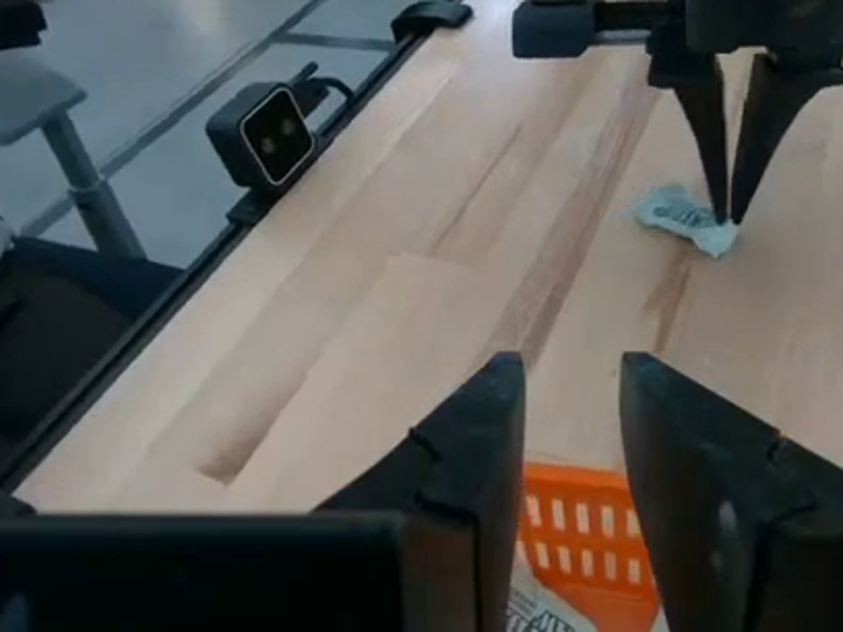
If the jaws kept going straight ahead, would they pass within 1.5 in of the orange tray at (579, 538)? no
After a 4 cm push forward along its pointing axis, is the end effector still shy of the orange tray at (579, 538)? yes
